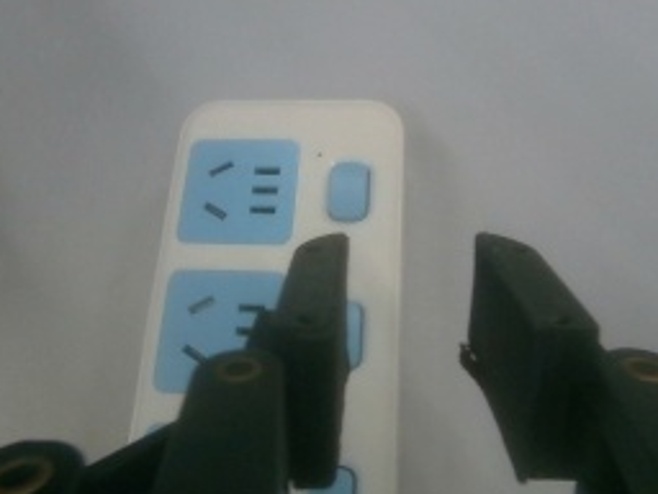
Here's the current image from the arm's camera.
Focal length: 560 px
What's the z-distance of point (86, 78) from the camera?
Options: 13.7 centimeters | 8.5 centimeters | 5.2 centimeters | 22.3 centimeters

22.3 centimeters

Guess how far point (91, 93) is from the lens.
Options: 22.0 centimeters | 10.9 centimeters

22.0 centimeters

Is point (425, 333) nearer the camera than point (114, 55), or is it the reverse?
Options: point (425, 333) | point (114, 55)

point (425, 333)

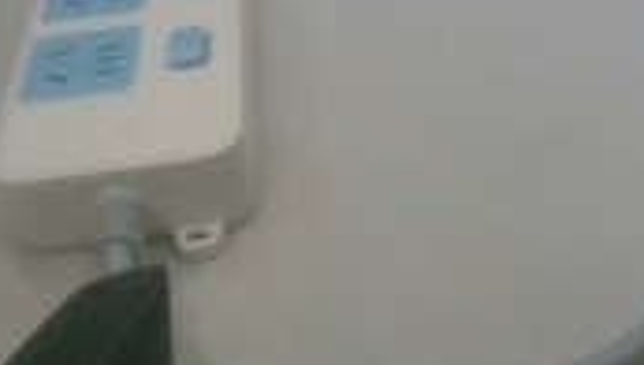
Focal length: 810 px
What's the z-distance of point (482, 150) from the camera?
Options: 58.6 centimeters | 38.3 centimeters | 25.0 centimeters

25.0 centimeters

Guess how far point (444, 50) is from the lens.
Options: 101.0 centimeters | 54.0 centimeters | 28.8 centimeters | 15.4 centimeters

28.8 centimeters

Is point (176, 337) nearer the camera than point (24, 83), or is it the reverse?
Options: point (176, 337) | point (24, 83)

point (176, 337)

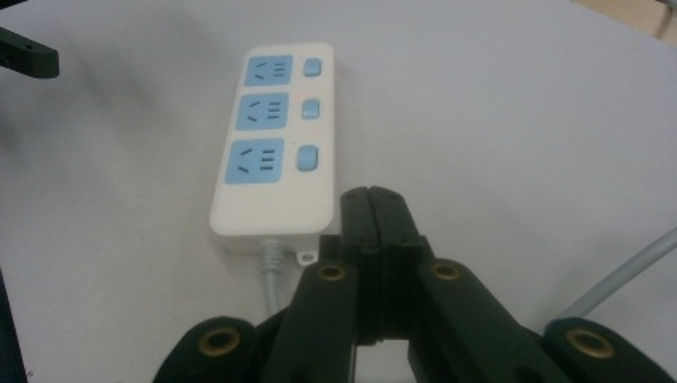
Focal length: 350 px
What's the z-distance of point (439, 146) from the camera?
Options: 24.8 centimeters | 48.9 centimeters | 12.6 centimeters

24.8 centimeters

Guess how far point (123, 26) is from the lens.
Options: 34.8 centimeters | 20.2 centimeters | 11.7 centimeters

34.8 centimeters

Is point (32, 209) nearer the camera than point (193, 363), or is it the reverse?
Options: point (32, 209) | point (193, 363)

point (193, 363)

